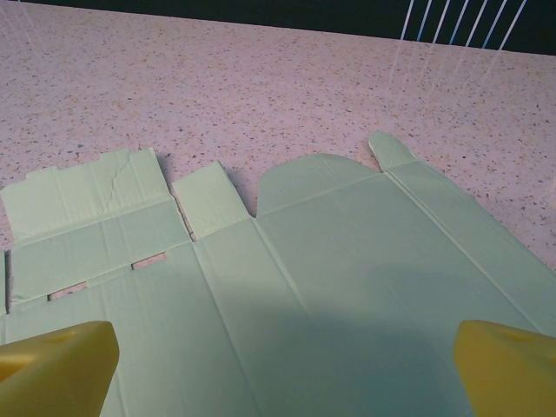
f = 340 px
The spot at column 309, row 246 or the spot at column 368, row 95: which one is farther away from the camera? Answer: The spot at column 368, row 95
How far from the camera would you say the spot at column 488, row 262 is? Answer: 20.3 centimeters
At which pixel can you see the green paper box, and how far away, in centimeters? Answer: column 305, row 278, 19.5 centimeters
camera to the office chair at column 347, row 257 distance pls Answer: Can't see any office chair
